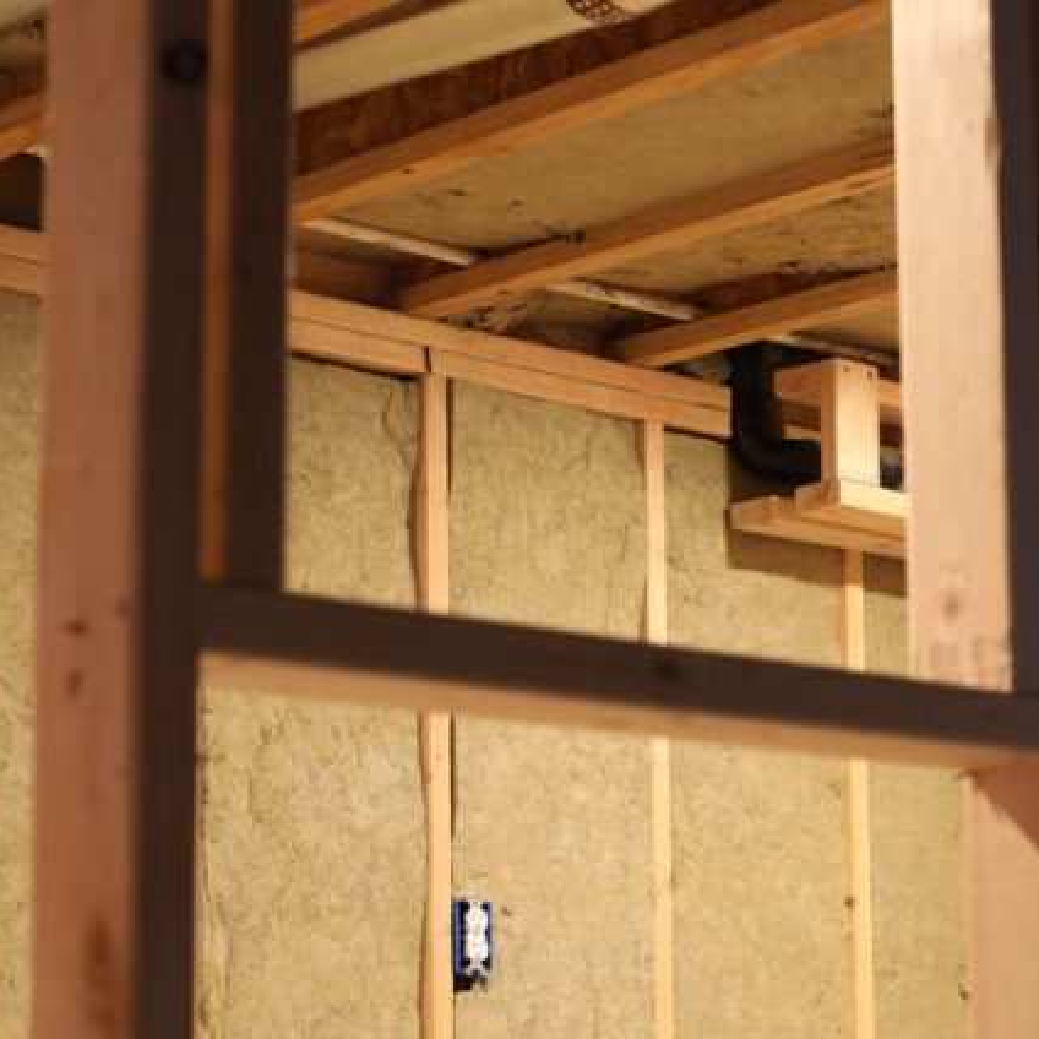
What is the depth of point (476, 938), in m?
5.78
